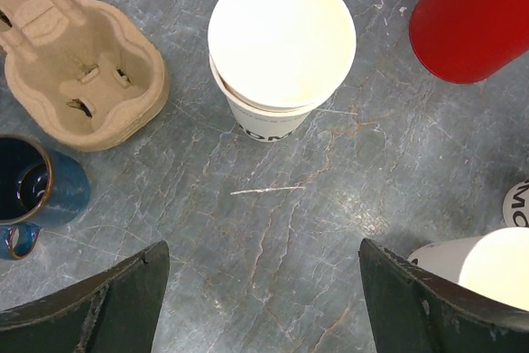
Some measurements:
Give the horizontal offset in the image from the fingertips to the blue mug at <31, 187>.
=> 0.200 m left
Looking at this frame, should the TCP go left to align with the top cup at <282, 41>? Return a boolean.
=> false
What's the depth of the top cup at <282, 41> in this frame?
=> approximately 0.220 m
